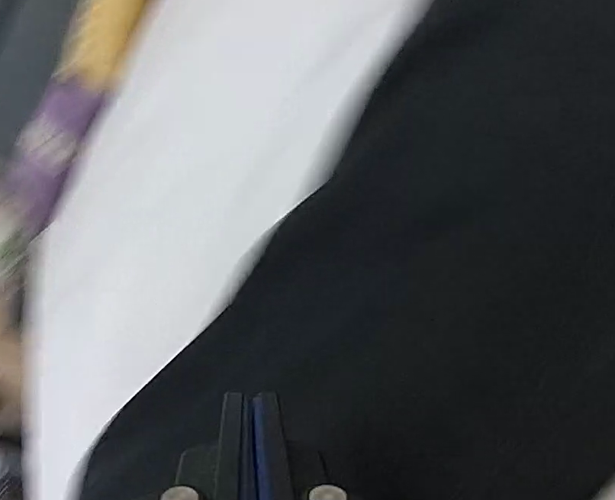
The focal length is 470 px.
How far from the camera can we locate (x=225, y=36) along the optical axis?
0.473m

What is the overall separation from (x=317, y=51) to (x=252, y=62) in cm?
9.6

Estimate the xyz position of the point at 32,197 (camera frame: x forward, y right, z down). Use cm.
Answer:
(118.2, -77.9, -16.5)

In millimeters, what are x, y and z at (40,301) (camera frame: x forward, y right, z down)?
(867, -555, 103)

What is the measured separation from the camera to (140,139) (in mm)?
604

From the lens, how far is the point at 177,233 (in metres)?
0.385

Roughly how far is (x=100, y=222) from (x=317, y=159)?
462mm

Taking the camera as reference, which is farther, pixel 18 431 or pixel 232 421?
pixel 18 431

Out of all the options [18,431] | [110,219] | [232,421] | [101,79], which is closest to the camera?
[232,421]

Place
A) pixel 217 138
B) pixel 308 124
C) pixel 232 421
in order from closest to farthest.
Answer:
1. pixel 232 421
2. pixel 308 124
3. pixel 217 138

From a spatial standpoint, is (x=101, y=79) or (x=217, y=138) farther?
(x=101, y=79)

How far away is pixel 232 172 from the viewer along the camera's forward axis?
343 mm

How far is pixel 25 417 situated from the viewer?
57.07 inches

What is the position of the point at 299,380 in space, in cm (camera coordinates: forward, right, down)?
(20.1, -0.3, 5.7)

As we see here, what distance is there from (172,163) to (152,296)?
148mm

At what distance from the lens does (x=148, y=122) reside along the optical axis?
59.4 cm

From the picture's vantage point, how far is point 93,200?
722 mm

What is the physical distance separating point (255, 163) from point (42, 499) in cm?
49.5

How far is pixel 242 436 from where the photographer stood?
4.03 inches

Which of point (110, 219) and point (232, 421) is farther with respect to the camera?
point (110, 219)

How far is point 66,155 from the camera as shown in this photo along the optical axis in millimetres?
1154

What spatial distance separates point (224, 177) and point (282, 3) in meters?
0.179

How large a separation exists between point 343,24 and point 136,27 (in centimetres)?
106.9
